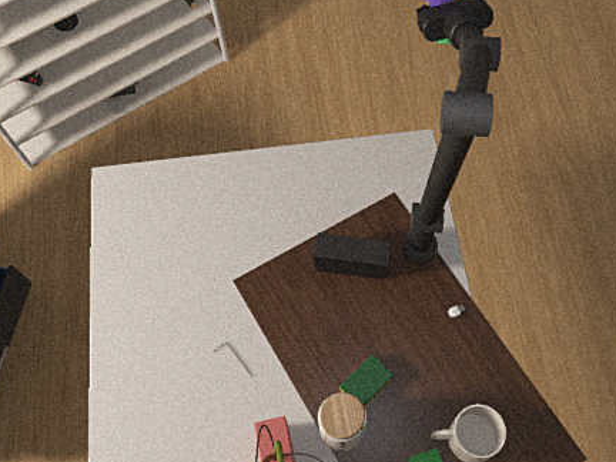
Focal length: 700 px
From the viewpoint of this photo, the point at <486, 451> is 1.26 m away.
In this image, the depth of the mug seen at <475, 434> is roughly 1.28 m.
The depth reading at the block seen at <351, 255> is 1.36 m.
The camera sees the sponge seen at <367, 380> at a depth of 1.31 m.
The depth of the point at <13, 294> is 2.25 m.
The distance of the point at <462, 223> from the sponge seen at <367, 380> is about 1.20 m.
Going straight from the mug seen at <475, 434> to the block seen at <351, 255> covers 0.40 m.
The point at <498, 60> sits 1.06 m from the camera.
